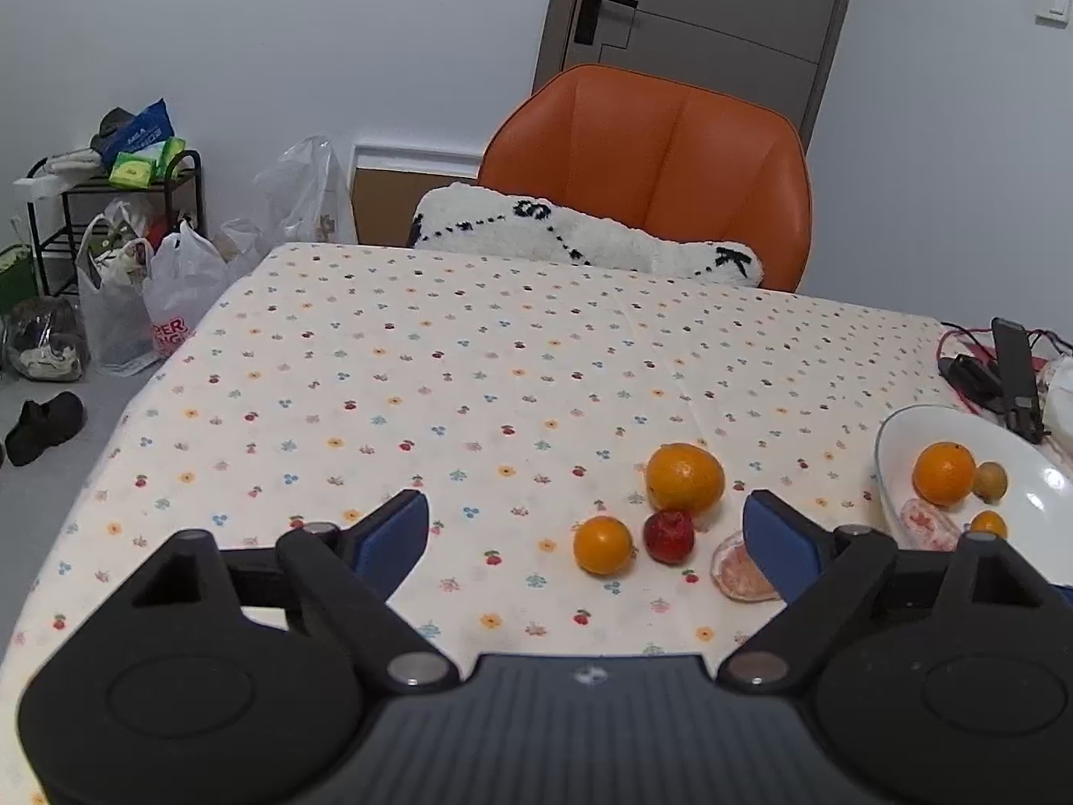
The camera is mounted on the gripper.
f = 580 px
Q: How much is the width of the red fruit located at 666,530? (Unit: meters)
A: About 0.022 meters
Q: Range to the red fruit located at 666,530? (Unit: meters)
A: About 0.246 meters
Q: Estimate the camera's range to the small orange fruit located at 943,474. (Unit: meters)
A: About 0.296 meters
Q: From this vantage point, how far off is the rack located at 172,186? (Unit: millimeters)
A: About 1247 millimeters
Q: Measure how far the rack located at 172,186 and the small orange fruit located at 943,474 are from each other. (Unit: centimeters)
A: About 175.1 centimeters
